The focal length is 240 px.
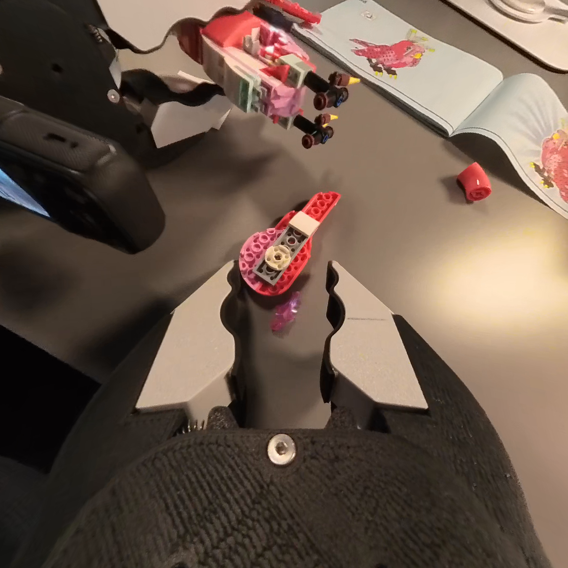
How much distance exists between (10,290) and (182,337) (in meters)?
0.135

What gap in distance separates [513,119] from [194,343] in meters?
0.317

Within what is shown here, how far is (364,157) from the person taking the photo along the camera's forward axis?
20.1 centimetres

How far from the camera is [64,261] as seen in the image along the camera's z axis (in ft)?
0.480

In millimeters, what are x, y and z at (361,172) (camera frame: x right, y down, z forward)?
(63, -92, 196)

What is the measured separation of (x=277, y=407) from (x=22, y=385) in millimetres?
174

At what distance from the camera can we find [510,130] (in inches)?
8.19

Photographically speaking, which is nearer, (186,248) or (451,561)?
(451,561)

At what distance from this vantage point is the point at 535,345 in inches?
6.28

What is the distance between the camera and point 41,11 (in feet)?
0.308

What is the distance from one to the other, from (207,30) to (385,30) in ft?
0.808

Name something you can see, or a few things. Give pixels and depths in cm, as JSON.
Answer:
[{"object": "brick wing", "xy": [284, 245], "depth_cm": 15.3}]

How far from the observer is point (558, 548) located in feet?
0.402

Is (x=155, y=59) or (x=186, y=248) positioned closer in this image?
(x=186, y=248)

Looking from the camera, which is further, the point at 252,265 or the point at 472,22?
the point at 472,22

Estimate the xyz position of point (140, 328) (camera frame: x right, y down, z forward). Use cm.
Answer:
(-8.3, 2.6, 13.8)

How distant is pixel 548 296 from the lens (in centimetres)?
17.4

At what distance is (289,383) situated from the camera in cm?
13.7
